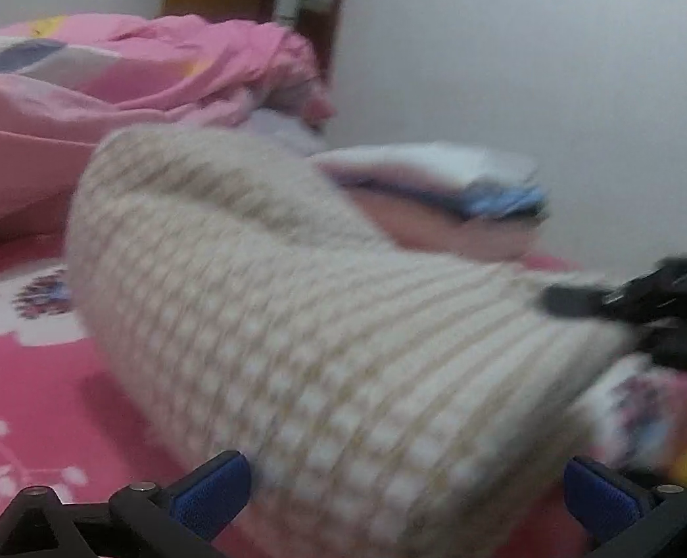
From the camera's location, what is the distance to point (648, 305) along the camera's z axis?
0.184 meters

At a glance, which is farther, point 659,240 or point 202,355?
point 659,240

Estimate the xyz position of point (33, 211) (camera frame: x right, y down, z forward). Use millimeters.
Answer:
(-397, -99, 541)

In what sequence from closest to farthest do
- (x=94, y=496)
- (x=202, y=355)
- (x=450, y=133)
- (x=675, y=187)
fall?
(x=202, y=355)
(x=94, y=496)
(x=675, y=187)
(x=450, y=133)

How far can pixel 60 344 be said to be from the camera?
0.354m

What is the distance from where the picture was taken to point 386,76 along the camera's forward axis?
1703 mm

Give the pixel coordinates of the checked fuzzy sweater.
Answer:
(300,318)

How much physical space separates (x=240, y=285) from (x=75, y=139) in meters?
0.435

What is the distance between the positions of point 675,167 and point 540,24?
0.576 m

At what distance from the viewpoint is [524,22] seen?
128.3 cm

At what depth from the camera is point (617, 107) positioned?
1128 millimetres

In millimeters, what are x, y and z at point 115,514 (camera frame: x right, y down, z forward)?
(-44, 41, 78)

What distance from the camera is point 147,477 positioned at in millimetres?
225

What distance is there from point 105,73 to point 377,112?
134.9 centimetres

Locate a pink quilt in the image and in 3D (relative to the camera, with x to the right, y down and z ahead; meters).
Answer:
(44,101), at (-0.322, -0.198, 0.436)

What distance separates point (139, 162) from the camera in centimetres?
23.7

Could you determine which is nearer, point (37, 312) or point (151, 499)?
point (151, 499)

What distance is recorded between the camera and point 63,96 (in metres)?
0.460

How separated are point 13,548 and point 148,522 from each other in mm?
29
